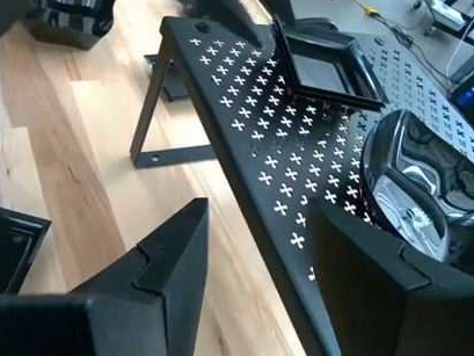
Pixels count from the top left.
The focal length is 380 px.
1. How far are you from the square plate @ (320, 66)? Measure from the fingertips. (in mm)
157
